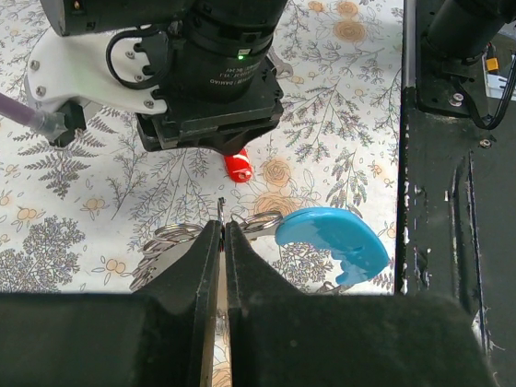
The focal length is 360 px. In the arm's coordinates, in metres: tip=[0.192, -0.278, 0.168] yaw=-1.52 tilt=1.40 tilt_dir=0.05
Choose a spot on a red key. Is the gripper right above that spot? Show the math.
Red key: pixel (239, 167)
Spot straight below the gripper: (221, 304)
Error right in the picture ≈ 0.015 m
Error up in the picture ≈ 0.118 m
Picture right, in the arm's axes = (cos(yaw), sin(yaw)) = (cos(-1.52), sin(-1.52)) = (0.051, -0.999)
Picture up, in the arm's axes = (-sin(yaw), cos(yaw)) = (0.999, 0.051)
Move = error right · picture right + error up · picture up = 0.015 · (0.051, -0.999) + 0.118 · (0.999, 0.051) = (0.119, -0.009) m
New position = tip + move = (0.192, -0.278) + (0.119, -0.009) = (0.311, -0.287) m
Distance to move = √(0.119² + (-0.009)²) = 0.119 m
Lined up (within 0.02 m)? 0.119 ≥ 0.02, so no
